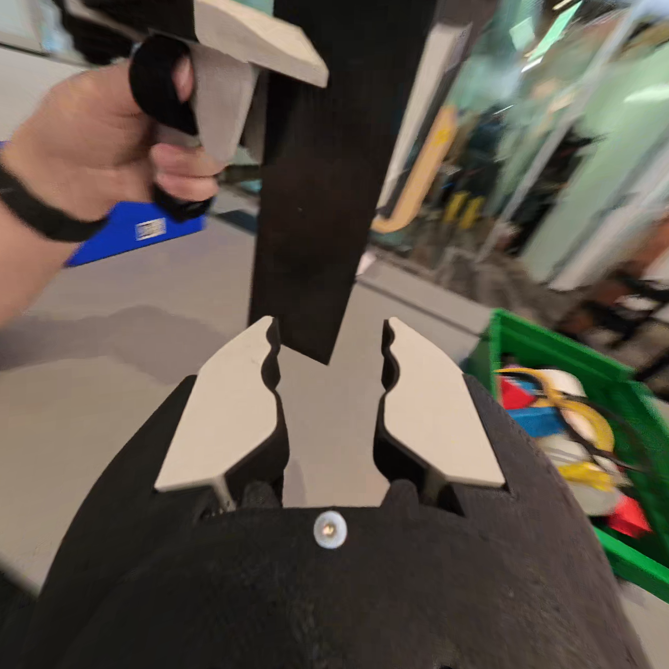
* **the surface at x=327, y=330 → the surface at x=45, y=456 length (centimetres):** 25.4
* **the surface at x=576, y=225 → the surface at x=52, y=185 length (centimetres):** 476.8
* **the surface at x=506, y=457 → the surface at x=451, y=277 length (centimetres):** 326.9
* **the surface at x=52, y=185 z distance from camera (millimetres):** 183
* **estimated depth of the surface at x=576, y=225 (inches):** 137.4
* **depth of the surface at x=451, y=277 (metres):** 3.028
